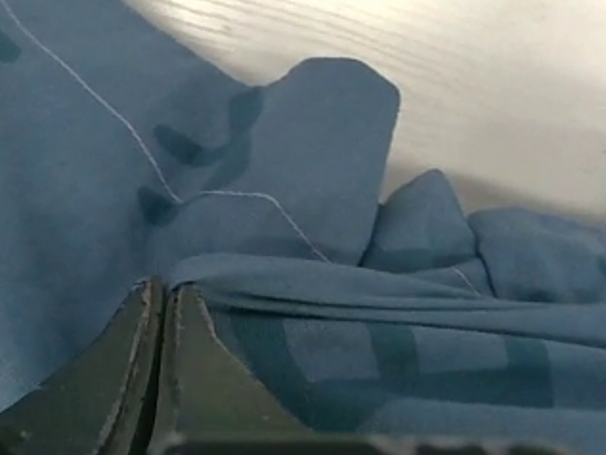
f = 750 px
* **point (x=358, y=339) depth estimate:** 8.4 inches
* **point (x=329, y=169) depth estimate:** 10.0 inches
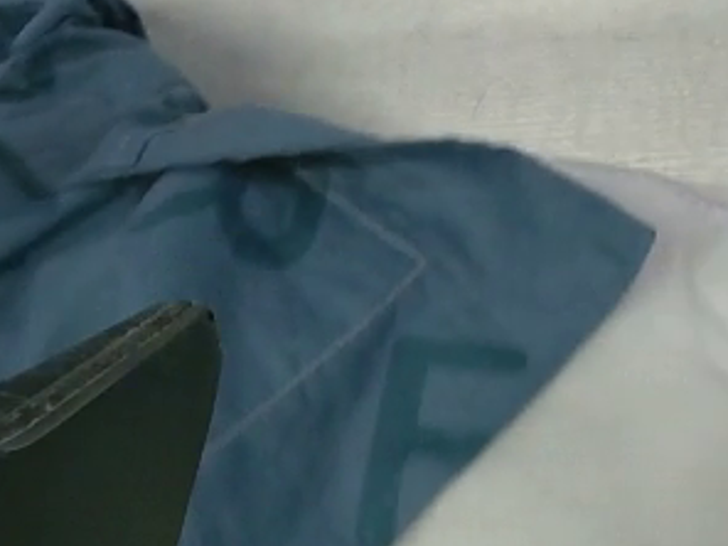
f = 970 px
* **point (x=684, y=500) depth estimate:** 8.7 inches
* **point (x=28, y=271) depth estimate:** 11.0 inches
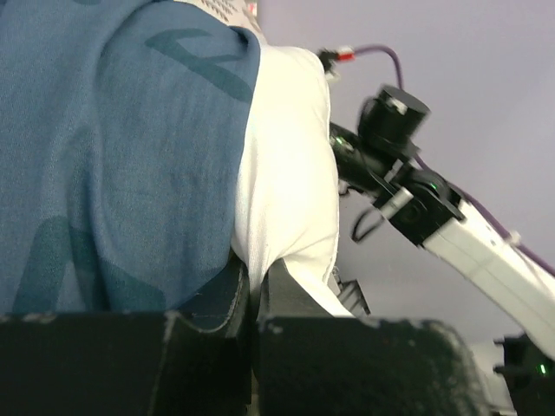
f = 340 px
* **point (x=408, y=342) depth estimate:** 1.2 inches
* **point (x=453, y=72) depth estimate:** 24.6 inches
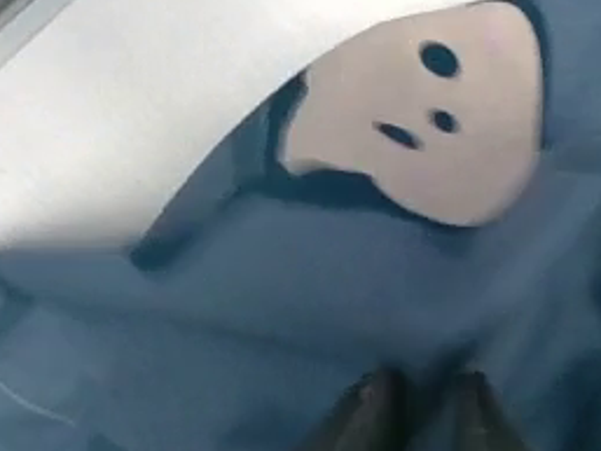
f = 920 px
* **point (x=178, y=318) depth estimate:** 9.4 inches
* **point (x=305, y=304) depth estimate:** 9.0 inches
